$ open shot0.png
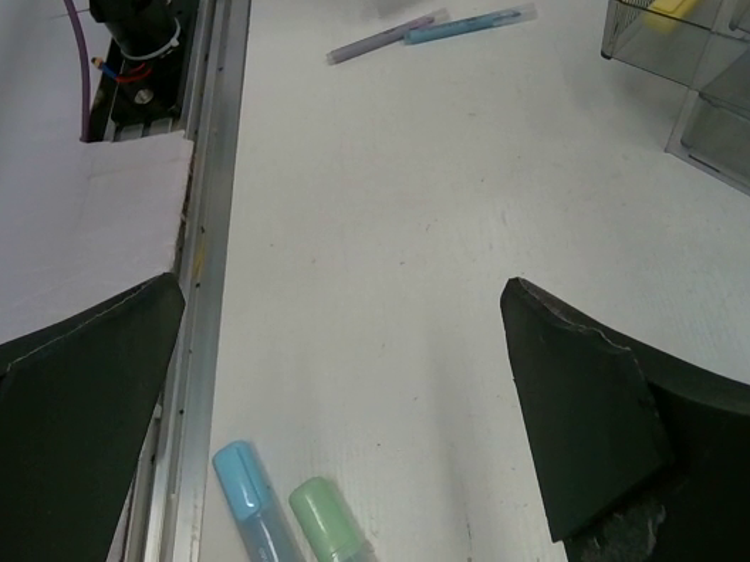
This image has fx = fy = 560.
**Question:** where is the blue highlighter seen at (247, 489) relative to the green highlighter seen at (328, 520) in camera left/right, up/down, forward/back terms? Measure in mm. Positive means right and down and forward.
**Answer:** [-47, -15, 6]

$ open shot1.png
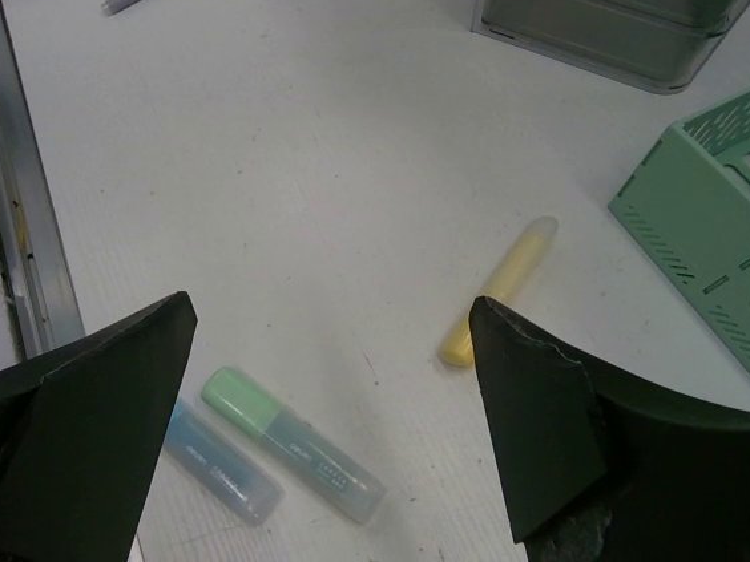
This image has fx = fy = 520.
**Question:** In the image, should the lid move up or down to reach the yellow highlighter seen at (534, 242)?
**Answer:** up

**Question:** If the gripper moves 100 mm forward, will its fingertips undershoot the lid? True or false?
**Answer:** false

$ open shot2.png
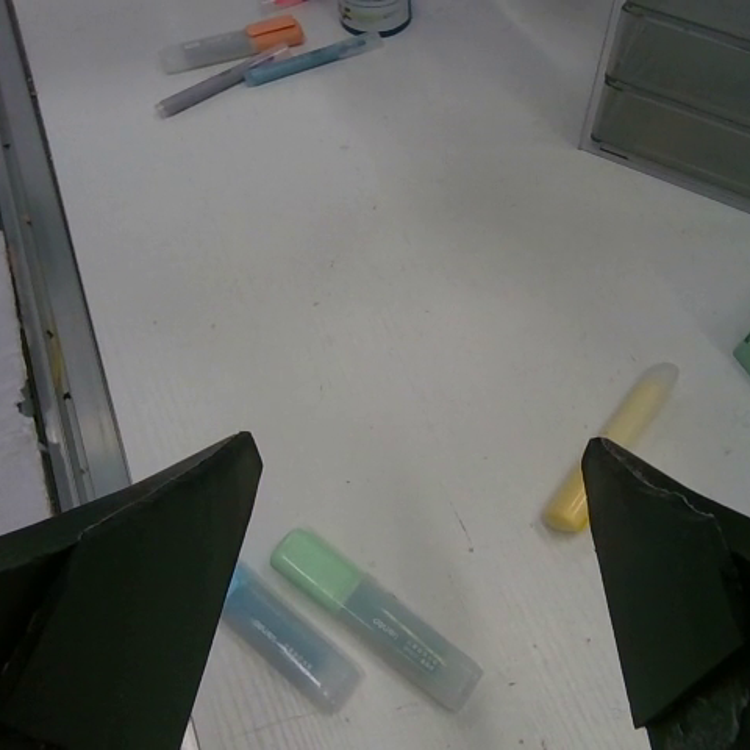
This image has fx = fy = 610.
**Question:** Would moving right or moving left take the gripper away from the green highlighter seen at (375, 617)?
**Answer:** right

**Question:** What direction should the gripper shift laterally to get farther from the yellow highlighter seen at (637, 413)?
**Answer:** left

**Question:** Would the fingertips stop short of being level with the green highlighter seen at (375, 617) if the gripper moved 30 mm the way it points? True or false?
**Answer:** false

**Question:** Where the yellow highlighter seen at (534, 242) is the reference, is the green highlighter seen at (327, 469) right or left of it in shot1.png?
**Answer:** left

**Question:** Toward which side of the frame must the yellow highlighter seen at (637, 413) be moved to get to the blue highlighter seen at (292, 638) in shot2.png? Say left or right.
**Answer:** left

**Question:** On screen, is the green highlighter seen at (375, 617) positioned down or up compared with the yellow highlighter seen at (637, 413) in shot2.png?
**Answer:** down

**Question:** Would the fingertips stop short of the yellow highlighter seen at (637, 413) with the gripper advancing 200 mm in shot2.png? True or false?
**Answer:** false

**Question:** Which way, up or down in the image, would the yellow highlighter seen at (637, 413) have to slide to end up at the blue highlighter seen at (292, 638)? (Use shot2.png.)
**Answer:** down

